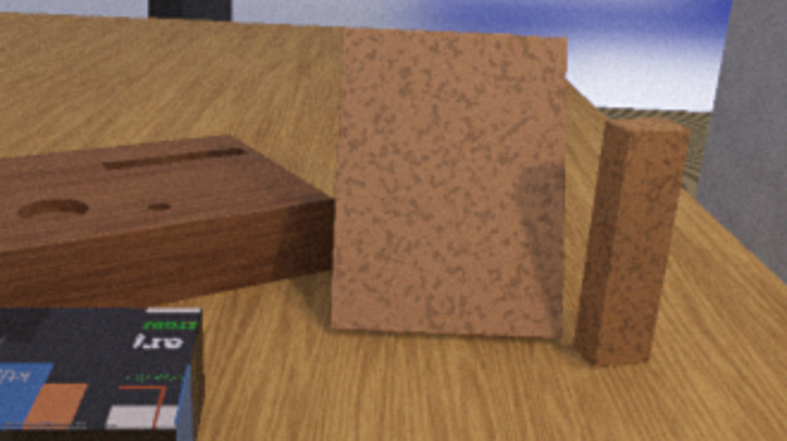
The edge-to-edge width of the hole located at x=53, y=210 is 3.2 cm.
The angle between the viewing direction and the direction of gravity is 69 deg.
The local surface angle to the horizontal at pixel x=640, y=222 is 90 deg.
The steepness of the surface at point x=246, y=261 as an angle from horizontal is 90 deg.
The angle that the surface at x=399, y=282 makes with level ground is 64 deg.
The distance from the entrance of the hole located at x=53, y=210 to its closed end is 0.7 cm.
